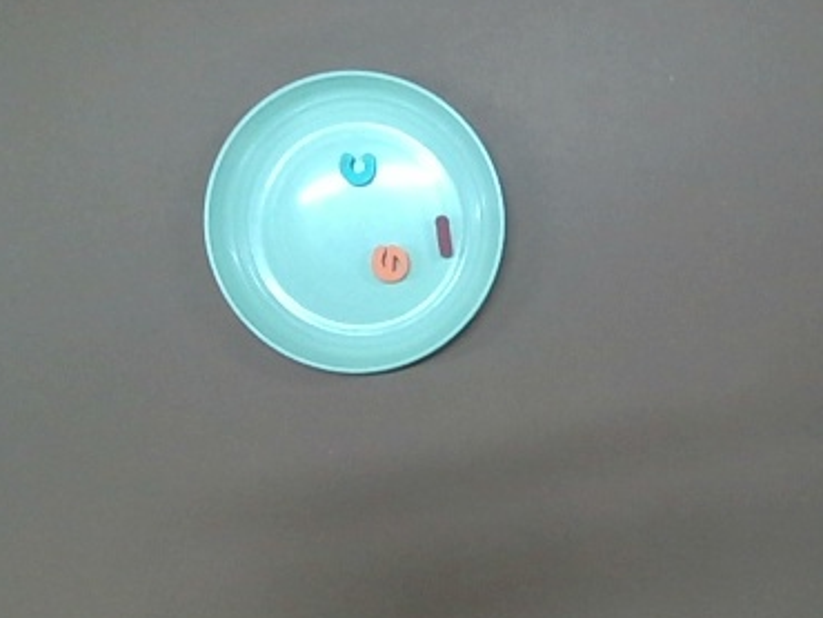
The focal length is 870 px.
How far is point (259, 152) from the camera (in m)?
0.572
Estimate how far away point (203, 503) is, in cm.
60.7
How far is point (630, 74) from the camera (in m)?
0.582
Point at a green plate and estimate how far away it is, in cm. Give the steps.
Pixel: (261, 274)
Edge pixels: (205, 223), (506, 223)
Apparent size = 506 - 205 = 301 px
True size: about 19.9 cm
Depth = focal length * true size / apparent size = 870 * 19.9 / 301 = 57.5 cm
